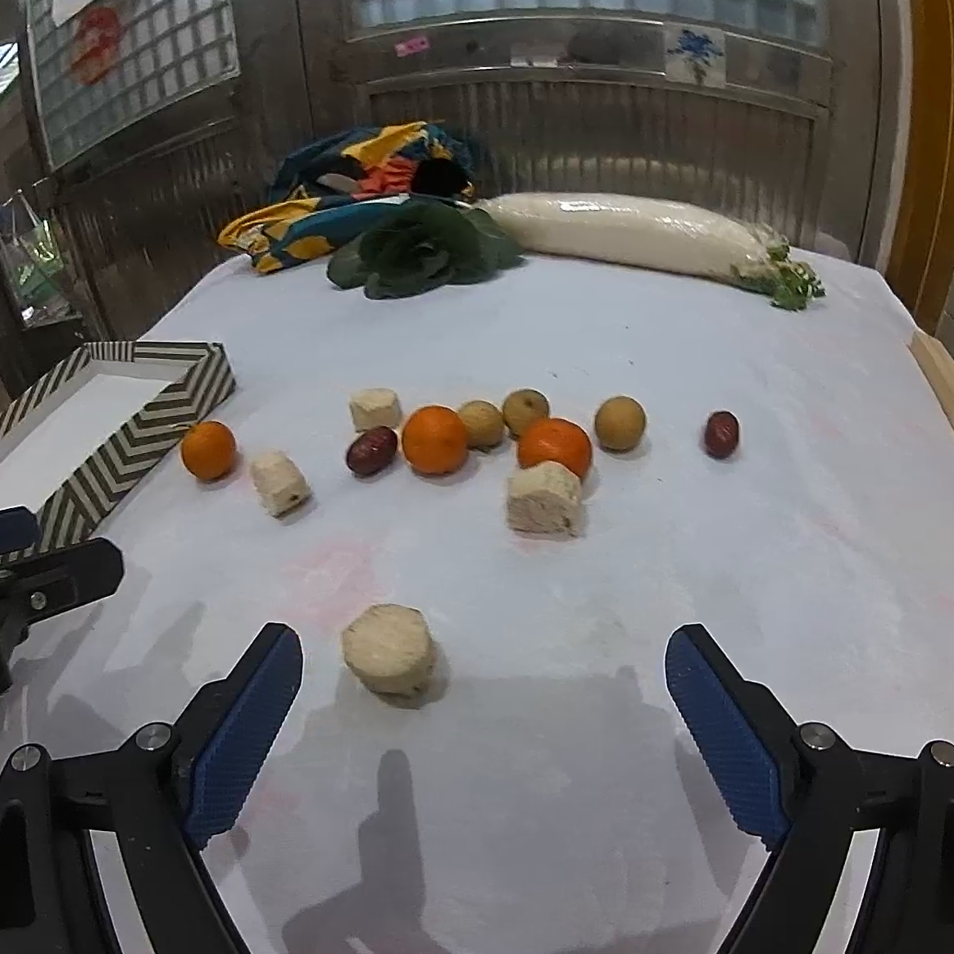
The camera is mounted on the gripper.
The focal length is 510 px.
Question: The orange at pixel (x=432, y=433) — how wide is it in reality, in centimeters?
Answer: 3.1 cm

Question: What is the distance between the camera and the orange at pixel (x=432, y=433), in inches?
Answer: 9.0 in

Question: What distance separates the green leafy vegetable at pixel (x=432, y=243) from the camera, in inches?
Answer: 16.5 in

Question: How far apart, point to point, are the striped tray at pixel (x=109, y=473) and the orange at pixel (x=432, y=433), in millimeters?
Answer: 194 mm

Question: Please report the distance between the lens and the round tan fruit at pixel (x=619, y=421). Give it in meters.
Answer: 0.234 m

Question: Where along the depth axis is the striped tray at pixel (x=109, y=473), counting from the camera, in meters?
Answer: 0.238 m

